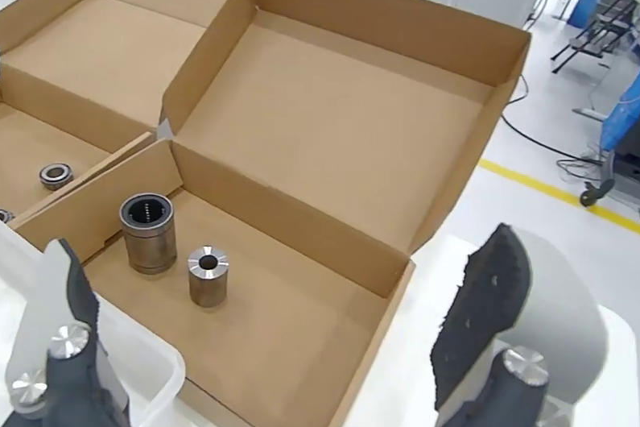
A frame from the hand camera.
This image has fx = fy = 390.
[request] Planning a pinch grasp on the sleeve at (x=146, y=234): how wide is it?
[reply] 1.9 inches
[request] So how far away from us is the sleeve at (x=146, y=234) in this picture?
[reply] 14.2 inches
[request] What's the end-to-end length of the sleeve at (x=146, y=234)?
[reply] 3.3 inches
